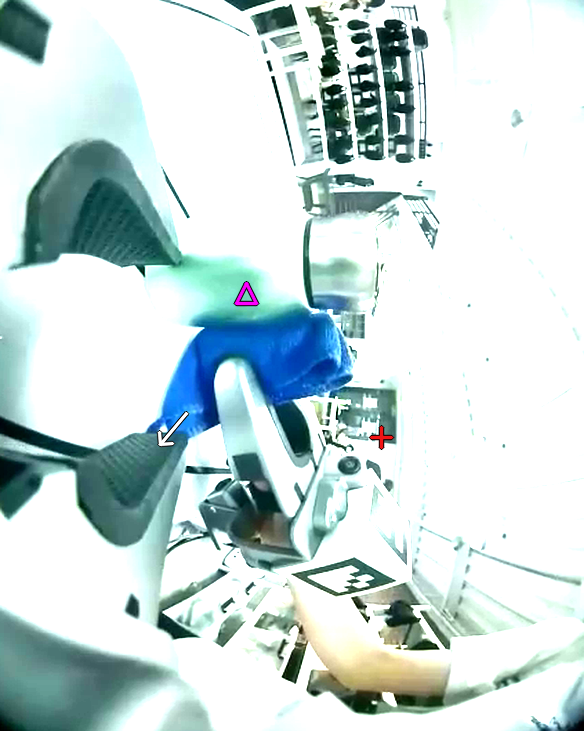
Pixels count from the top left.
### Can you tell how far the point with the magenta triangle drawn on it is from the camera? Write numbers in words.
Four inches

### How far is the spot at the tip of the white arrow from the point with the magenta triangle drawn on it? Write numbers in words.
Three inches

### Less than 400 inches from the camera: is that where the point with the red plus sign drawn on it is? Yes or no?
Yes

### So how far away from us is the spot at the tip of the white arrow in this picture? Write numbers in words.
Three inches

